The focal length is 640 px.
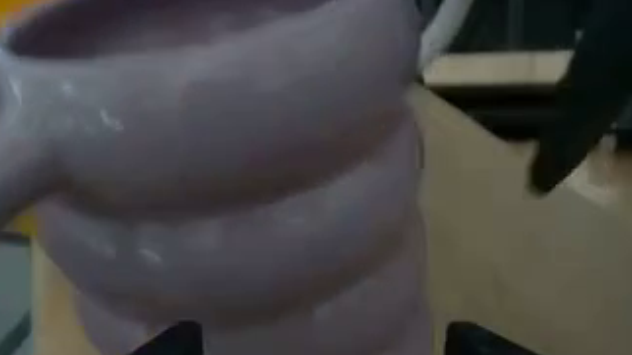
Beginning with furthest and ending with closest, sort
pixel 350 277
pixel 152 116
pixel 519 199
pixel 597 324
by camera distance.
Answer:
pixel 519 199
pixel 597 324
pixel 350 277
pixel 152 116

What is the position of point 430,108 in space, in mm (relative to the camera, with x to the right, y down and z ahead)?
(52, -31, 301)

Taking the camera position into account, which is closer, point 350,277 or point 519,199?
point 350,277

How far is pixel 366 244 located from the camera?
0.114 meters

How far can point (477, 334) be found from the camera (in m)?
0.098

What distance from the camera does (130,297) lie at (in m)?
0.109

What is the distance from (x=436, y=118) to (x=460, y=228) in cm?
8.4

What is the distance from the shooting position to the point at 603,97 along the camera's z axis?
14.2cm

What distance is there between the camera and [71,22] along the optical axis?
140 millimetres

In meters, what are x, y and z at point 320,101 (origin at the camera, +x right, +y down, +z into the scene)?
(0.001, -0.011, 0.095)

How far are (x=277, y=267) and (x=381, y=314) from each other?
0.101ft

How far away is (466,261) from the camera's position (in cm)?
20.5

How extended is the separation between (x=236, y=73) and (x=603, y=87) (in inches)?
3.46

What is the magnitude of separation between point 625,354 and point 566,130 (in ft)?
0.220

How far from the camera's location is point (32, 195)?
0.090 metres

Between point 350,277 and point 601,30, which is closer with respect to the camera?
point 350,277

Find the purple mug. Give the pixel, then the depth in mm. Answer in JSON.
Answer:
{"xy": [232, 222], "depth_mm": 100}

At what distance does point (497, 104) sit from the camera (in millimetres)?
578
